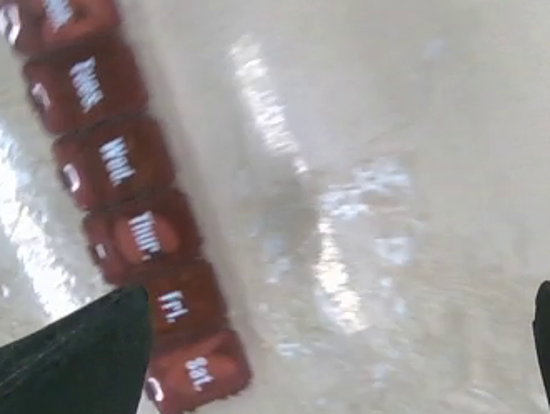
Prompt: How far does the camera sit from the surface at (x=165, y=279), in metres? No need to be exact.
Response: 0.25 metres

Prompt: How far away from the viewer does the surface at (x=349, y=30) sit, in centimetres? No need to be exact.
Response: 27 centimetres

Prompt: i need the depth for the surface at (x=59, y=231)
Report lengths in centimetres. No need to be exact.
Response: 27 centimetres

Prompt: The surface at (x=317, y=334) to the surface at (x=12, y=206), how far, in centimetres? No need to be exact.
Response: 13 centimetres

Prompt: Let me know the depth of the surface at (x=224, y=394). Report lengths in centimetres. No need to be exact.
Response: 26 centimetres

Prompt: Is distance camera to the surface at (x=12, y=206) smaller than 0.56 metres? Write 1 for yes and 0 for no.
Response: 1

